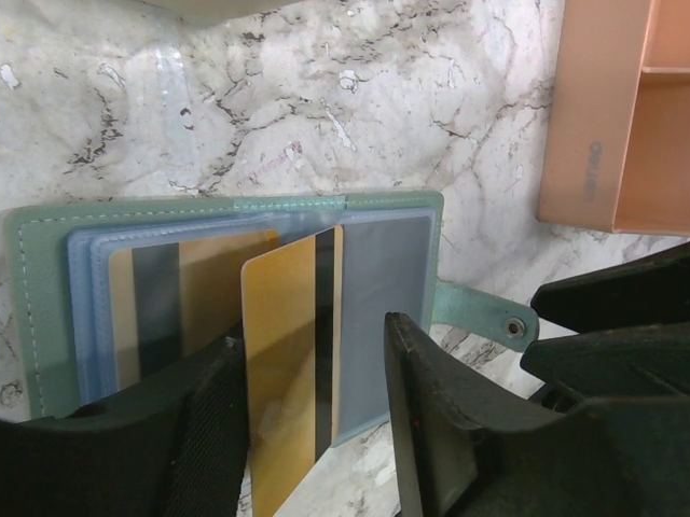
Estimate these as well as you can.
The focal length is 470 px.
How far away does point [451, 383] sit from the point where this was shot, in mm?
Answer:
87 millimeters
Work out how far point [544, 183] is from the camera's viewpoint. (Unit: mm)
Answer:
271 millimeters
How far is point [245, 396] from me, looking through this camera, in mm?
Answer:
118 millimeters
